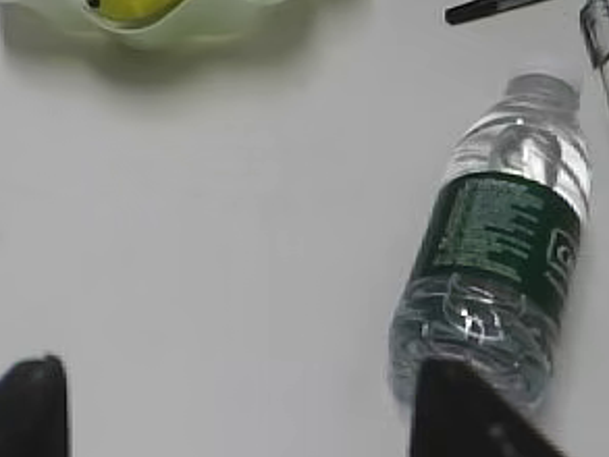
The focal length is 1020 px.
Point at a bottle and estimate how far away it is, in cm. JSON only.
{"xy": [485, 298], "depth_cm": 34.9}
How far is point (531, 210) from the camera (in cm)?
37.5
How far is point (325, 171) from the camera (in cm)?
47.4
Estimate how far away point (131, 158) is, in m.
0.481
